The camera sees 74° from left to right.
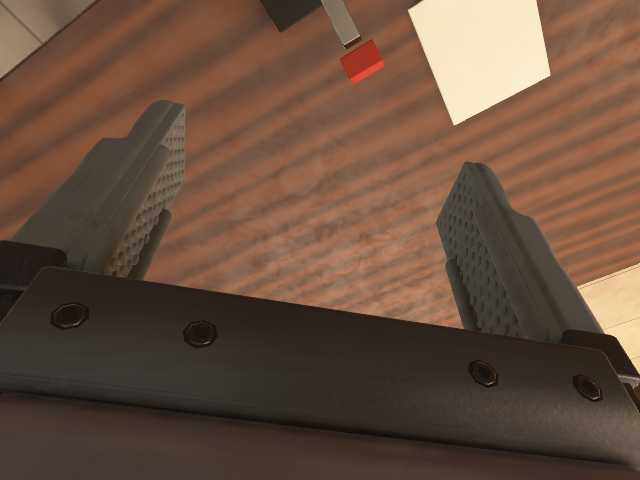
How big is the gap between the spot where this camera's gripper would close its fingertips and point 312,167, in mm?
467

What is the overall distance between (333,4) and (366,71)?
6.5cm

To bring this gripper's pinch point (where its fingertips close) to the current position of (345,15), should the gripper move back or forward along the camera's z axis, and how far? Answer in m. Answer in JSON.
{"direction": "forward", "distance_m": 0.231}

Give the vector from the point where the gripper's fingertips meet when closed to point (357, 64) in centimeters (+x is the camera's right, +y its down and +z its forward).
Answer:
(3.3, -13.3, 23.5)

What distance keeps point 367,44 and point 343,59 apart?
0.96 inches

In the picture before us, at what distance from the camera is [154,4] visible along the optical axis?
17.81 inches

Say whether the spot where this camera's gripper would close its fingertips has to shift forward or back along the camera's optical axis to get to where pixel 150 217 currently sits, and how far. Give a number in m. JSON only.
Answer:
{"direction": "back", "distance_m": 0.034}

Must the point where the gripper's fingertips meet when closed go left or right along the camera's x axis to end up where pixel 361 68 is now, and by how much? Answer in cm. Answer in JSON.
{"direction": "right", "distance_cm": 3.7}

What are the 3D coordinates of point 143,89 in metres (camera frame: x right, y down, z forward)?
(-0.212, -0.181, 0.513)

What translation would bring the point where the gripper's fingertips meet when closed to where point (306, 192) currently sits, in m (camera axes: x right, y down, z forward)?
(-0.021, -0.046, 0.490)

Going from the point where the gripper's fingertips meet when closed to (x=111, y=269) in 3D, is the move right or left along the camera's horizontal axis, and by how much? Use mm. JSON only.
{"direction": "left", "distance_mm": 47}

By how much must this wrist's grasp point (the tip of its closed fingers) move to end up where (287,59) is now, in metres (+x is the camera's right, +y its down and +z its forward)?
(-0.039, -0.187, 0.353)

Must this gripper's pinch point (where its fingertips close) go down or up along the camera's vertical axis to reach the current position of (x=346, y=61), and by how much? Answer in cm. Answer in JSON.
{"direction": "up", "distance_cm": 13.6}

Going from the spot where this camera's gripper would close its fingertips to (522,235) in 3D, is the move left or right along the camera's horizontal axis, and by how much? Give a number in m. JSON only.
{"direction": "right", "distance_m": 0.054}

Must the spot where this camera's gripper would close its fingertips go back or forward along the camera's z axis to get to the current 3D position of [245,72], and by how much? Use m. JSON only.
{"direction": "forward", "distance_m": 0.359}

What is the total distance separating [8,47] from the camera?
1144mm

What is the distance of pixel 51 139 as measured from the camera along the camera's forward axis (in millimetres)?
546

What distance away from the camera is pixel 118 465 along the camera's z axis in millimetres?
46

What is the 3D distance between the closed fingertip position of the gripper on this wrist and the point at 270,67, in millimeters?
404
